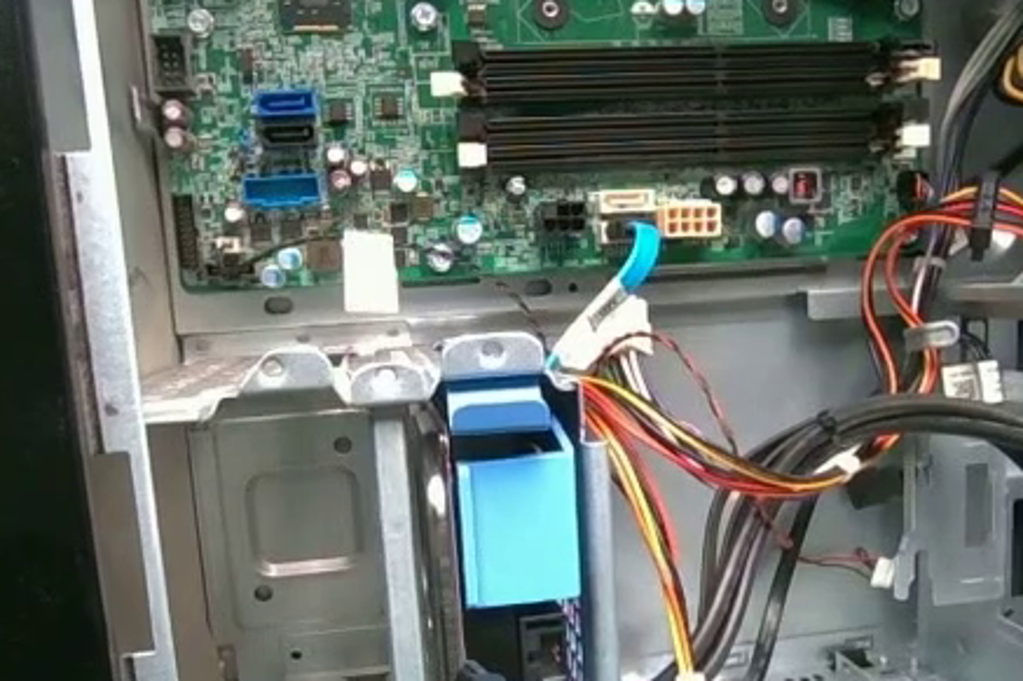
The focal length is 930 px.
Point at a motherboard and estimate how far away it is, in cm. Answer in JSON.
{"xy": [488, 59], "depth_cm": 28.3}
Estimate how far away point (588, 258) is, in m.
0.303
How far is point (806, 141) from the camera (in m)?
0.304
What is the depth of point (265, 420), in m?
0.311
